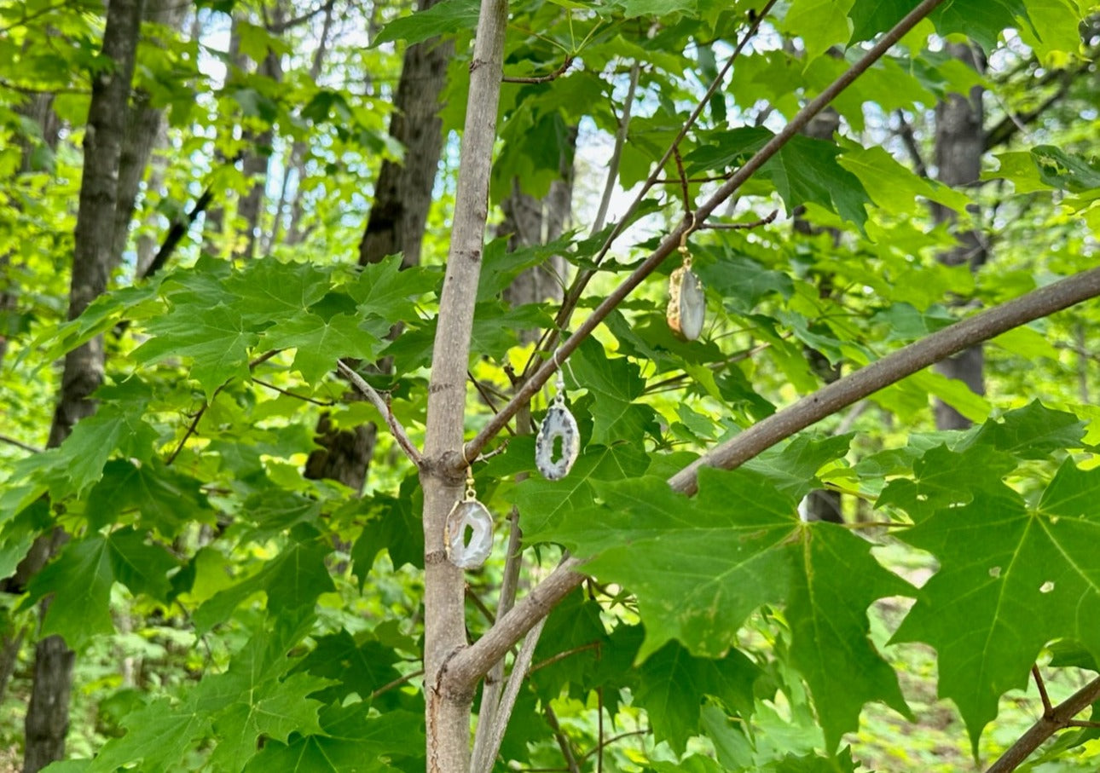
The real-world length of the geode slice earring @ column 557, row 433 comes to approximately 5.4cm.
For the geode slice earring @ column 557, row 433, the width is 1.8cm.
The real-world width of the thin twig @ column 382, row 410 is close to 0.5cm.
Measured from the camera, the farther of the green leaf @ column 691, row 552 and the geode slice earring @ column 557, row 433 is the geode slice earring.
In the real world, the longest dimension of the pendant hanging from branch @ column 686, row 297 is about 4.8cm.
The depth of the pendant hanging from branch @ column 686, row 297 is 51.8cm.
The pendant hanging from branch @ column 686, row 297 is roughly 1.6cm across.
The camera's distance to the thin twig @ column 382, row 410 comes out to 54.3cm.
